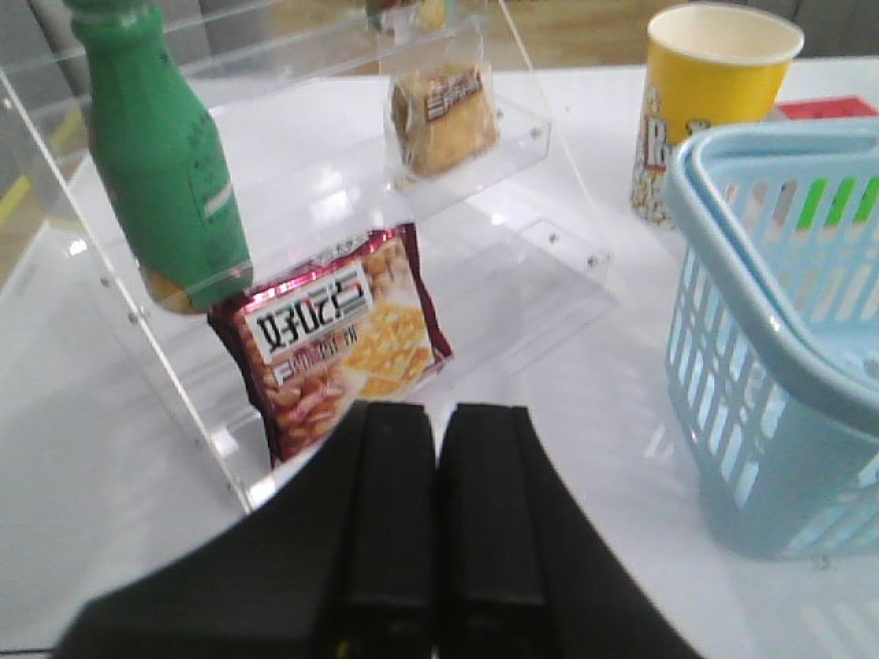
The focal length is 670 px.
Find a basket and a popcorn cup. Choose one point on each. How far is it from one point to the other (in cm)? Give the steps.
Basket: at (773, 202), depth ≈ 43.5 cm
Popcorn cup: at (718, 58), depth ≈ 51.3 cm
Gap in the image plane ≈ 12.0 cm
Depth gap = 51.3 − 43.5 = 7.8 cm
Total distance = √(gap in the image plane² + depth gap²) = √(12.0² + 7.8²) = 14.3 cm
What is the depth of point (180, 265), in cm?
39.1
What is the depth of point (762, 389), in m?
0.340
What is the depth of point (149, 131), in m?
0.340
